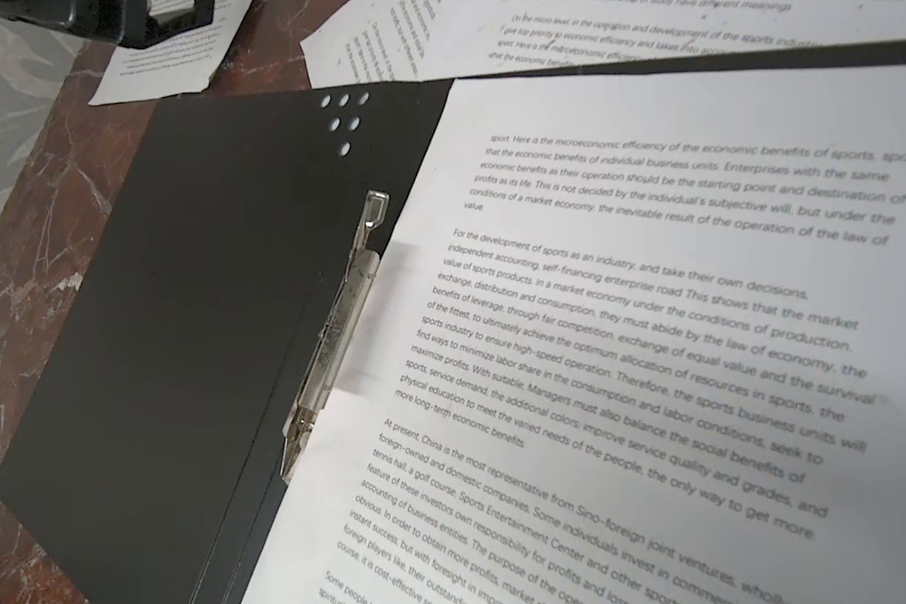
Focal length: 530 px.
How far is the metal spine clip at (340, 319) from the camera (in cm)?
23.4
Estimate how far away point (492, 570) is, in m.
0.185
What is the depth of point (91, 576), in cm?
29.8
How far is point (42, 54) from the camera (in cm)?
61.7
